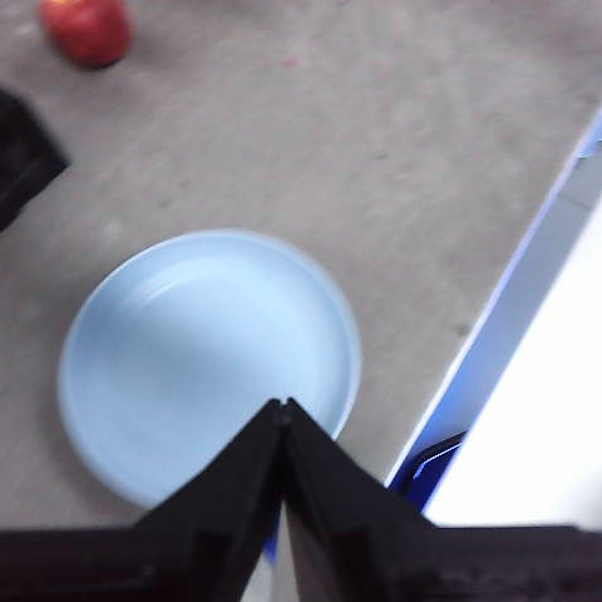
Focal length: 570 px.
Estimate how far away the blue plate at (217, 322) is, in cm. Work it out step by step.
Actual size ≈ 20.2 cm
Edges: (60, 411), (345, 302)
Size in the image = sqrt((345 - 60)^2 + (411 - 302)^2) = 305 px
Depth = focal length * actual size / size in the image = 570 * 20.2 / 305 = 37.8 cm
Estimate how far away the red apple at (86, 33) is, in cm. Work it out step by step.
Actual size ≈ 6.9 cm
Edges: (49, 33), (129, 33)
Size in the image = 129 - 49 = 80 px
Depth = focal length * actual size / size in the image = 570 * 6.9 / 80 = 49.2 cm
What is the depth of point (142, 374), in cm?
40.0
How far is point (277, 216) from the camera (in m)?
0.456
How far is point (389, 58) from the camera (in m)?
0.517
